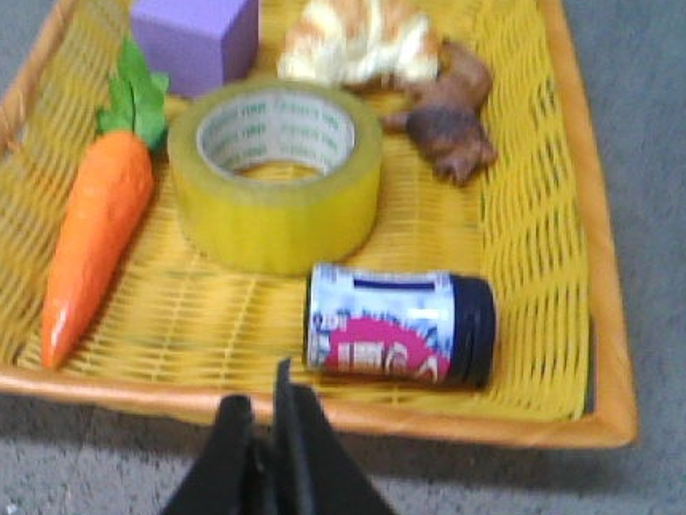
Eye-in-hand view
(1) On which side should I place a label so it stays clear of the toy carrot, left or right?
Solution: right
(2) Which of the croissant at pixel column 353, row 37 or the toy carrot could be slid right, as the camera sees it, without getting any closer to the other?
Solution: the croissant
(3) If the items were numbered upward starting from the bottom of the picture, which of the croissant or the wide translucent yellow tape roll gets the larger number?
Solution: the croissant
